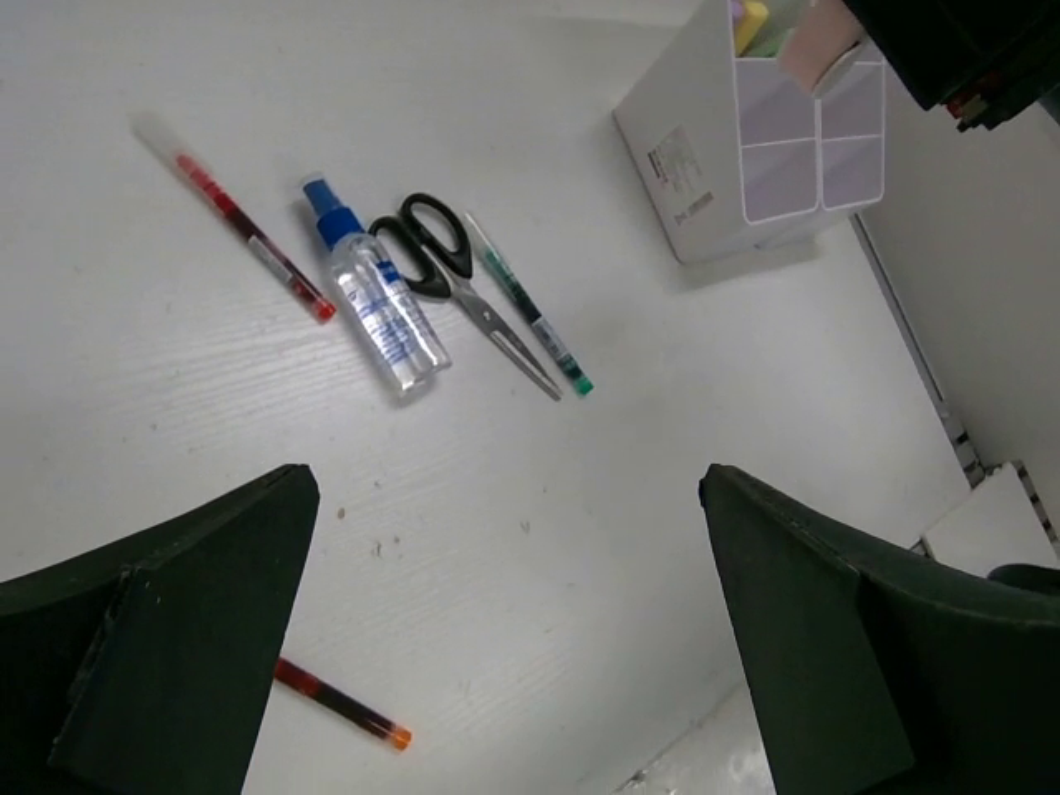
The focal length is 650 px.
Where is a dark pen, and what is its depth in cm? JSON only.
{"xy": [530, 305], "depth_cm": 42.1}
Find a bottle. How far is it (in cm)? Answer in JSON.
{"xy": [373, 298], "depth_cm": 35.4}
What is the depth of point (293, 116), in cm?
38.3
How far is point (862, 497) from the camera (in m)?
0.543
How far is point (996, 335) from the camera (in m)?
0.640
